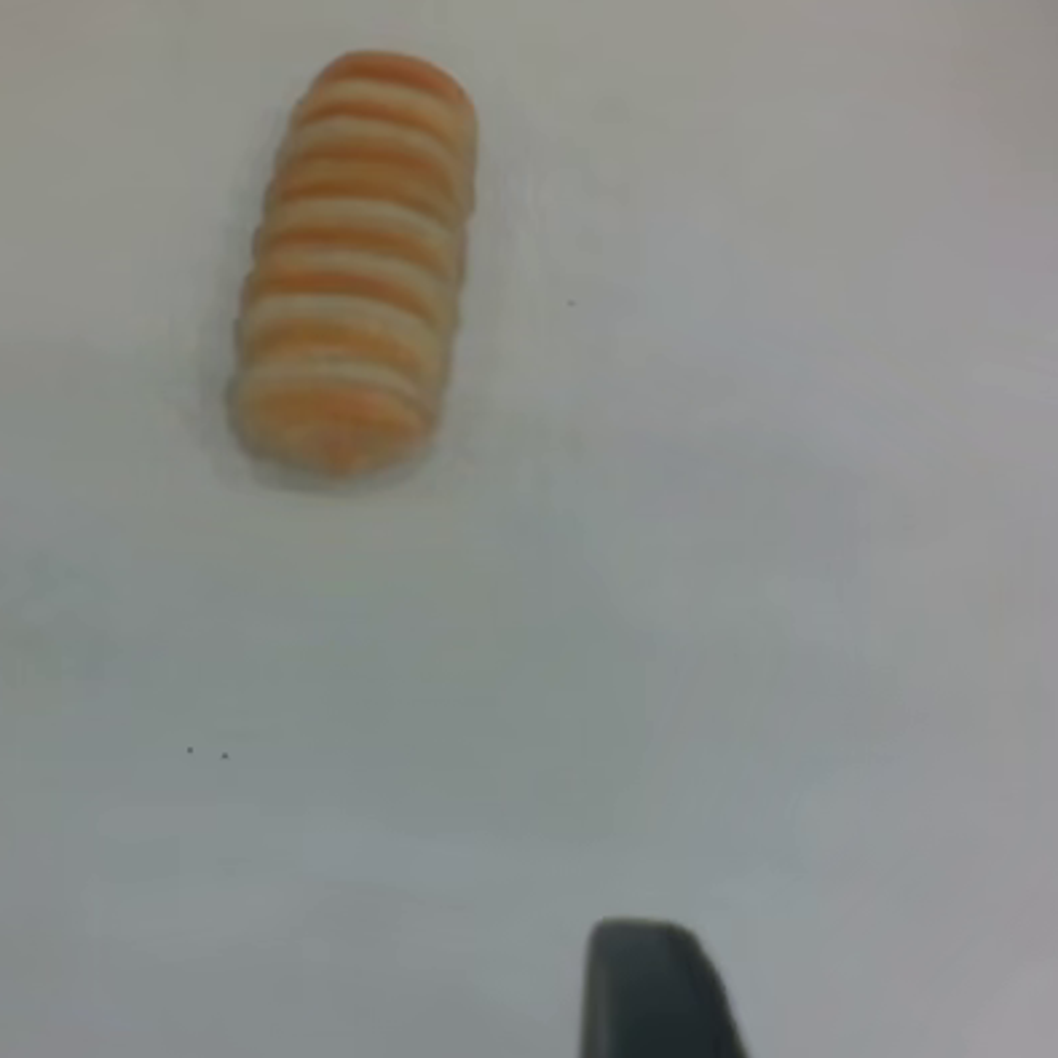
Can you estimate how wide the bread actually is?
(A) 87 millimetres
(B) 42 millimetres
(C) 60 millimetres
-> C
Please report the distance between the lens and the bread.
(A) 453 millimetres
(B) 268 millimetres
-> A
